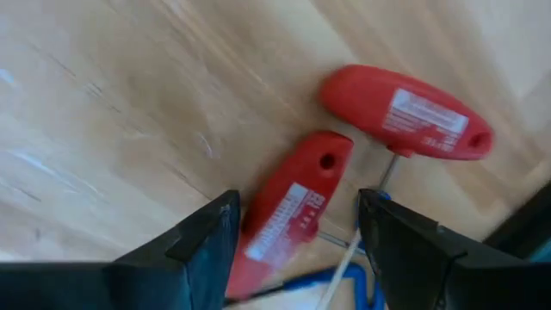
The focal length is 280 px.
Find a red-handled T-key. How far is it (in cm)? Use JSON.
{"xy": [399, 108], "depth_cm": 9.9}
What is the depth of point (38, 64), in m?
0.082
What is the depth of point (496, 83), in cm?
12.4
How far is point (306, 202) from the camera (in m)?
0.106
